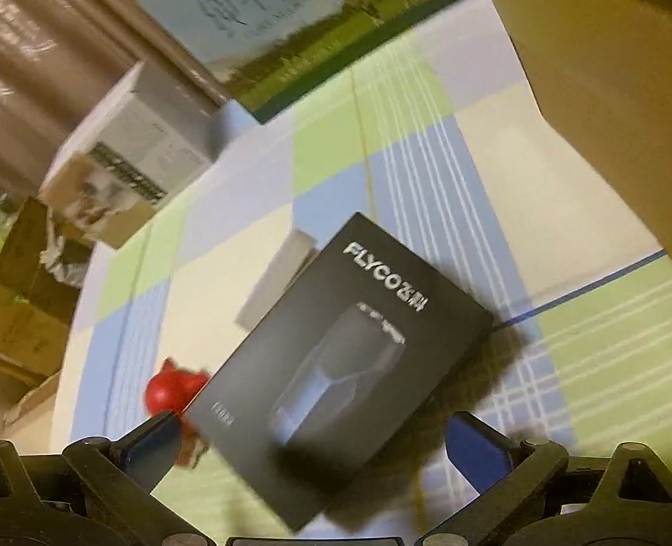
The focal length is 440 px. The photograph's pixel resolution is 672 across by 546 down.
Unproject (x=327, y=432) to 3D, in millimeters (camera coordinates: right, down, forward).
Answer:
(-3, 63, 170)

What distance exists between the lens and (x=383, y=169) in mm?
323

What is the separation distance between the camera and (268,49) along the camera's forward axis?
396mm

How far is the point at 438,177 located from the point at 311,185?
0.383 ft

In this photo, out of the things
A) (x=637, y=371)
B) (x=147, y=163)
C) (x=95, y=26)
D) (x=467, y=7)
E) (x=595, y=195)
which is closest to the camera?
(x=637, y=371)

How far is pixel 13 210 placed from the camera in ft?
3.690

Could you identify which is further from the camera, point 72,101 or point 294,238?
point 72,101

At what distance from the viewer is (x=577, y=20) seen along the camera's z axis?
0.412 feet

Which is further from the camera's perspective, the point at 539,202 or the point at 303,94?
the point at 303,94

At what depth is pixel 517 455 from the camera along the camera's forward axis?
0.301ft

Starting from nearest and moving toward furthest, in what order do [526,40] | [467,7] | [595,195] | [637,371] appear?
1. [637,371]
2. [526,40]
3. [595,195]
4. [467,7]

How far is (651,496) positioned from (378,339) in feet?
0.392

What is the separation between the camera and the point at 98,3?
1.004 m

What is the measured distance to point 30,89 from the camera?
1176 millimetres

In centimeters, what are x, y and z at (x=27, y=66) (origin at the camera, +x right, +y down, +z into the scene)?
(-101.8, -72.6, 111.5)

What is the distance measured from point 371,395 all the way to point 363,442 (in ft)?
0.063

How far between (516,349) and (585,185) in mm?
104

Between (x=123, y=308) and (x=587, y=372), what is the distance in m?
0.441

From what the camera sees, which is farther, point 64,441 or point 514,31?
point 64,441

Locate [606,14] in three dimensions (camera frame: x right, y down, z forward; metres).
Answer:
(0.086, -0.083, 0.104)

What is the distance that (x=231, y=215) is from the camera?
410 mm

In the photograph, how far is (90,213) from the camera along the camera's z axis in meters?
0.470

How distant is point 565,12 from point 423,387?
15.8 cm
